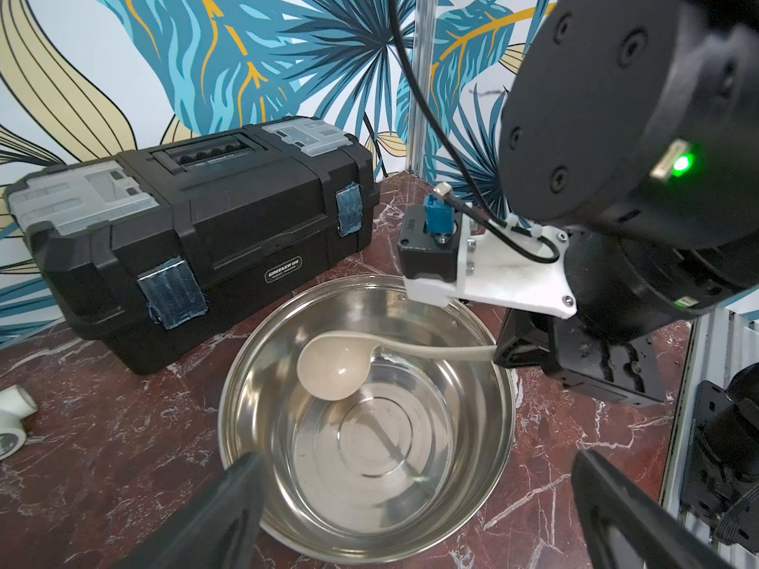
Looking at the gripper, is the pot near [239, 394] off to its left or its right? Reply in plain English. Confirmed: left.
How far does the hand need to go straight ahead to be even with the pot near [239, 394]? Reply in plain English. That'd be 5.8 in.
